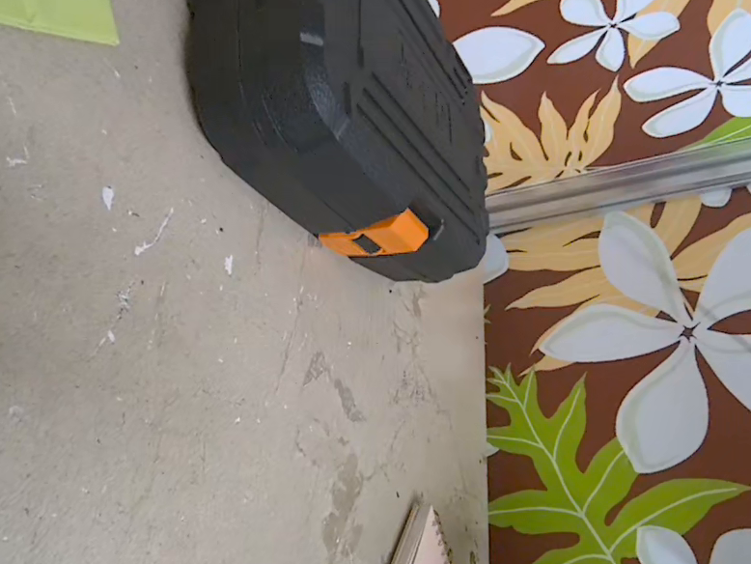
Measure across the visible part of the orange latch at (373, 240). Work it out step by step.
Actual size ~ 5.1 cm
Opposite edges: (336, 251), (425, 226)
Size in the image = sqrt((425 - 336)**2 + (251 - 226)**2) = 92 px
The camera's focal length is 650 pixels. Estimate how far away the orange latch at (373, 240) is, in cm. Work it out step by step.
Distance from the camera = focal length * actual size / size in the image = 650 * 5.1 / 92 = 36.0 cm
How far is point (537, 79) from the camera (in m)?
0.567
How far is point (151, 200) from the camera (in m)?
0.254
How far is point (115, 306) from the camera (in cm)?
23.3
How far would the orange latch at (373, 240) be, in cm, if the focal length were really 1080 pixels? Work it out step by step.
Distance from the camera = focal length * actual size / size in the image = 1080 * 5.1 / 92 = 59.9 cm
